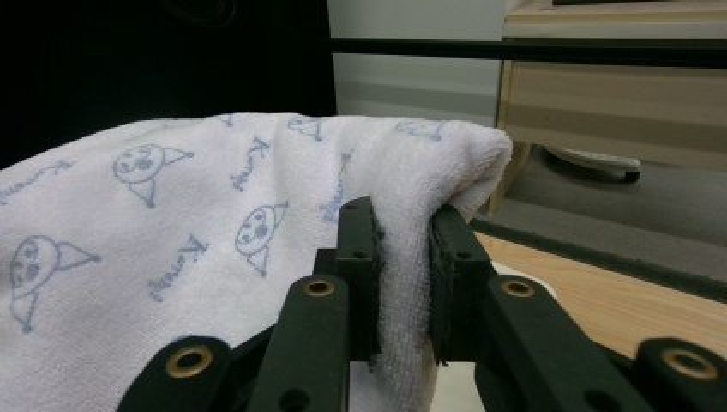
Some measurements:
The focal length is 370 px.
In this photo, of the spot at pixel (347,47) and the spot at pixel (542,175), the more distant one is the spot at pixel (542,175).
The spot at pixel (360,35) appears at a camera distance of 1.4 metres.
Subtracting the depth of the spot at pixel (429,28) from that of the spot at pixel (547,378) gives -1.2 metres.
